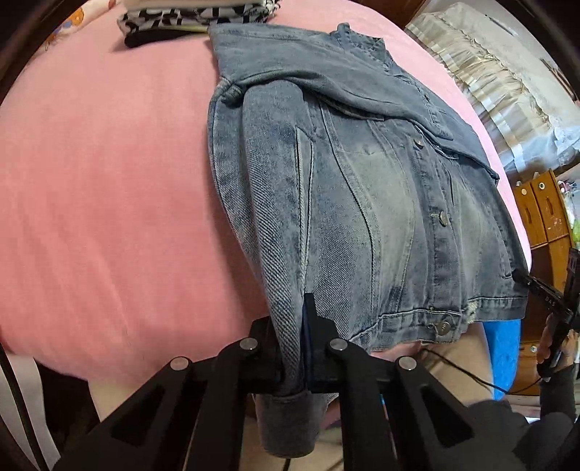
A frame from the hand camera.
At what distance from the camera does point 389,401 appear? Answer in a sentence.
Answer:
That's 5.9 cm.
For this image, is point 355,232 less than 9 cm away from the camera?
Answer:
Nope.
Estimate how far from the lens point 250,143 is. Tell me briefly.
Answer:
Around 13.0 cm.
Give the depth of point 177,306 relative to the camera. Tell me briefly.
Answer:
Roughly 13.4 cm.
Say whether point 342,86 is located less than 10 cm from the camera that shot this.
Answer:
Nope.
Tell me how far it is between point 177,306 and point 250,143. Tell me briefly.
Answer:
Roughly 11.8 cm in a straight line.
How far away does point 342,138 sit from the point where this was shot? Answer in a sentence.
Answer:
Point 342,138 sits about 18.5 cm away.
